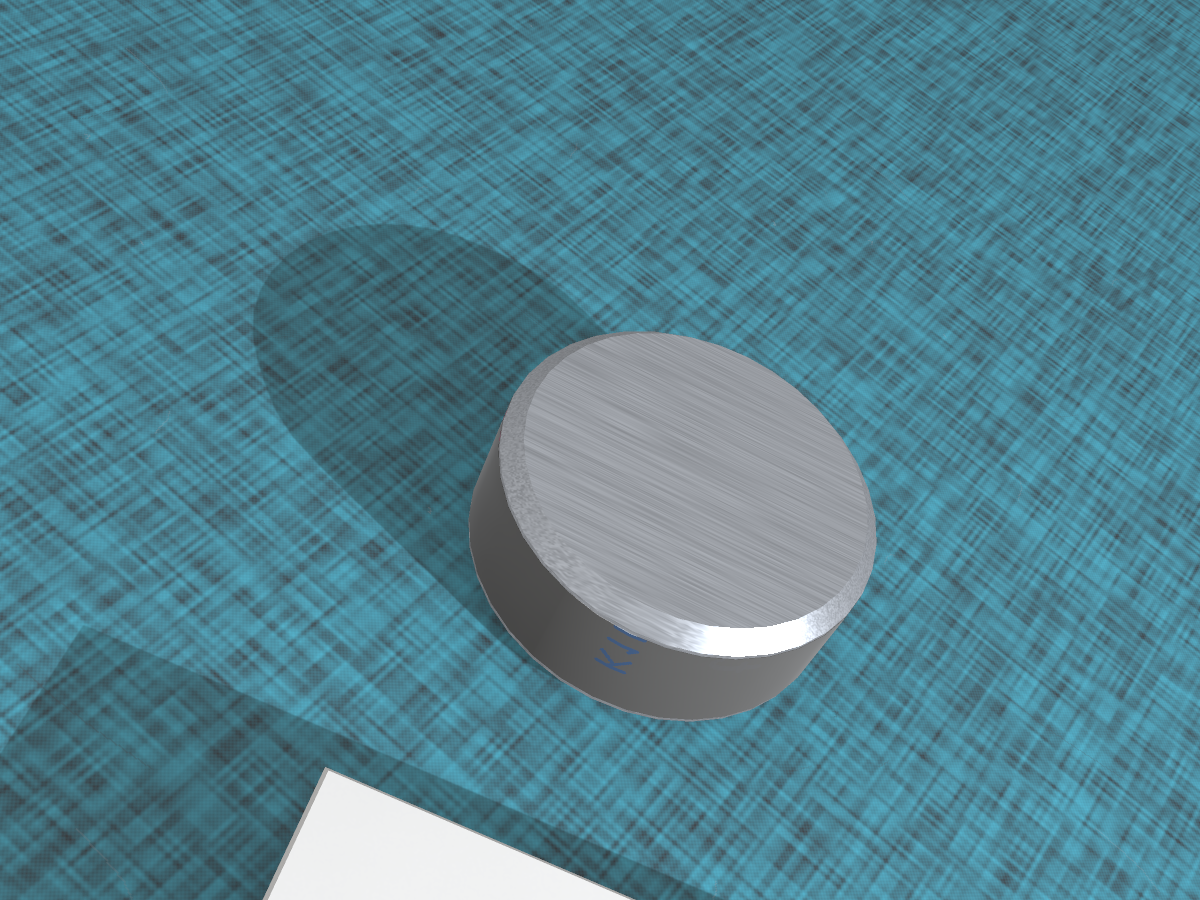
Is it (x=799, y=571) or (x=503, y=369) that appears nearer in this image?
(x=799, y=571)

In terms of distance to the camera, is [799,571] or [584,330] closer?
[799,571]

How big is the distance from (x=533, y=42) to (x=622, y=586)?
0.709 ft

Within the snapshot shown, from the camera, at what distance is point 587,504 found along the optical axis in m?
0.32

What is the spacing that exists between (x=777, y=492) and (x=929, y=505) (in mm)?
77

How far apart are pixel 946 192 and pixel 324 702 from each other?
26.7 centimetres

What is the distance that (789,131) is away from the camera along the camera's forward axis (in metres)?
0.48

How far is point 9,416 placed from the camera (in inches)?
12.95

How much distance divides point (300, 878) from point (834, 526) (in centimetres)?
13.6

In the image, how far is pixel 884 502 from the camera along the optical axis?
15.44 inches

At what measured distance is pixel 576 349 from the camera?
0.34 metres

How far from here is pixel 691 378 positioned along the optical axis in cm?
34.7

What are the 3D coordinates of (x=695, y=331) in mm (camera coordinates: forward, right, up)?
(409, 25, 31)

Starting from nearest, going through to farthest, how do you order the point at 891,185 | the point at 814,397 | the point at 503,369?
the point at 503,369 → the point at 814,397 → the point at 891,185

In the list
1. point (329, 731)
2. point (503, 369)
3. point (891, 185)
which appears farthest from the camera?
point (891, 185)

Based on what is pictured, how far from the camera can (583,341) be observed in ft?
1.14

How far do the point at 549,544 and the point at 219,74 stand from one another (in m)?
0.18

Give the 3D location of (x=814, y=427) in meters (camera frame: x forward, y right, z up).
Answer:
(0.350, 0.048, 0.005)

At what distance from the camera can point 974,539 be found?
15.51 inches

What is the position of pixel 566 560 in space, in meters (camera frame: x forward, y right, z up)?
(0.308, -0.007, -0.022)

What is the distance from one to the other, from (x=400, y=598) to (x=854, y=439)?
133mm

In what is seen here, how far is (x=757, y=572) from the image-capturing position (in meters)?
0.32

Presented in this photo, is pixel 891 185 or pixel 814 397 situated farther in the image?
pixel 891 185
